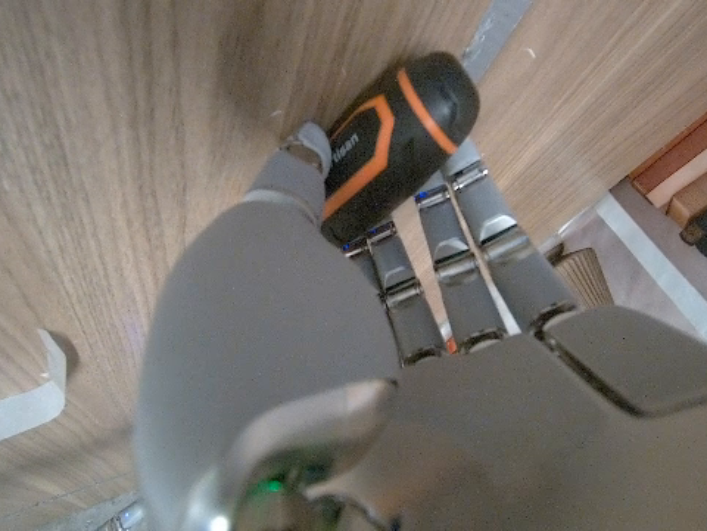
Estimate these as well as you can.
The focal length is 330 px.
pixel column 441, row 224 camera range (mm): 124
true distance pixel column 441, row 224 to pixel column 392, row 252 (mm): 24
pixel column 193, row 40 z distance from camera (mm): 93
spatial distance pixel column 401, row 311 to pixel column 193, row 40 (mm): 101
depth diff pixel column 392, row 252 - pixel column 470, row 326 (mm): 34
